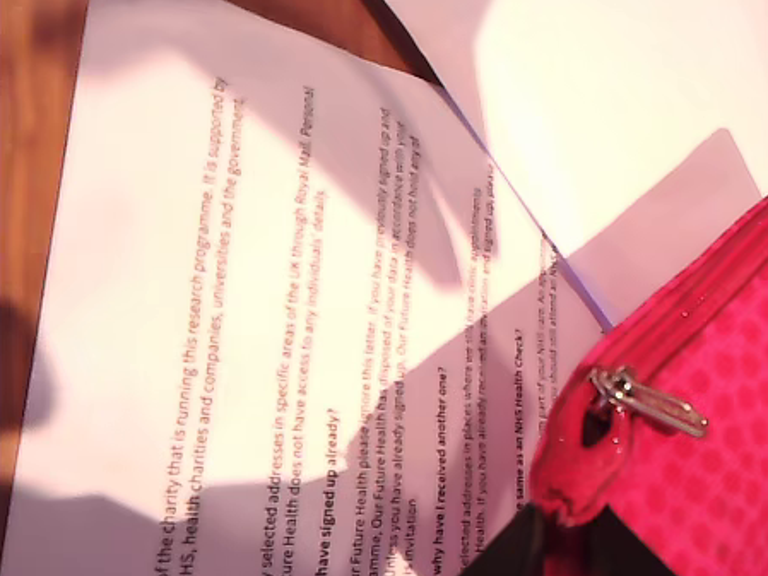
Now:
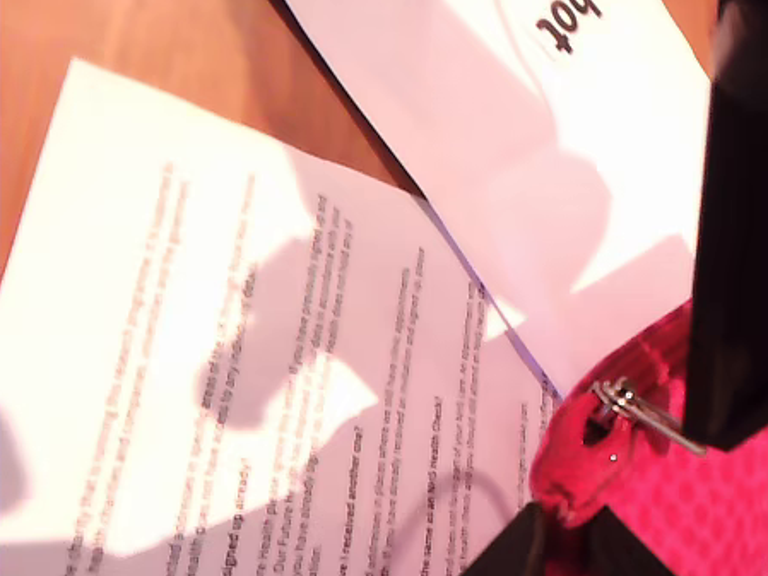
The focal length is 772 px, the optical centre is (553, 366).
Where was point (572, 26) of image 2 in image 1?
out of view
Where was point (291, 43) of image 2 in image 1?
out of view
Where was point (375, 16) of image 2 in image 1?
out of view
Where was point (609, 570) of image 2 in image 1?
on the gripper
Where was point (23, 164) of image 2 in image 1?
out of view
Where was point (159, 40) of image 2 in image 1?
out of view
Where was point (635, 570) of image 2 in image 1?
on the gripper
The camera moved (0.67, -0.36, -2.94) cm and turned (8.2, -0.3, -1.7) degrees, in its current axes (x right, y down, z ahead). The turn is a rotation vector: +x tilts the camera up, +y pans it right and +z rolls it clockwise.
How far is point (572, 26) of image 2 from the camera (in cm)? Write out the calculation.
Match in image 1: out of view, so can't triangulate
Depth by eye ≈ 33.6 cm
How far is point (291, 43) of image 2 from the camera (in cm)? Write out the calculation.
Match in image 1: out of view, so can't triangulate
Depth by eye ≈ 24.4 cm
